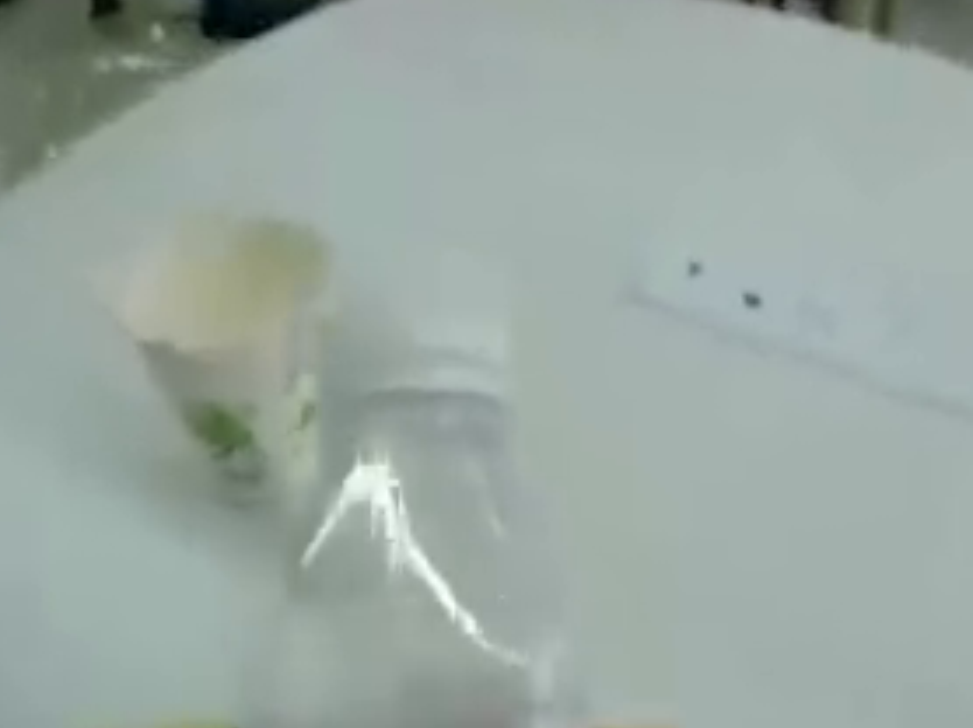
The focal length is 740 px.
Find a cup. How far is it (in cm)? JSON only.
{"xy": [215, 299], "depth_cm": 23.3}
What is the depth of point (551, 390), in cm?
28.6
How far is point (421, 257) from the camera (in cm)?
35.8
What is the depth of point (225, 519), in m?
0.255
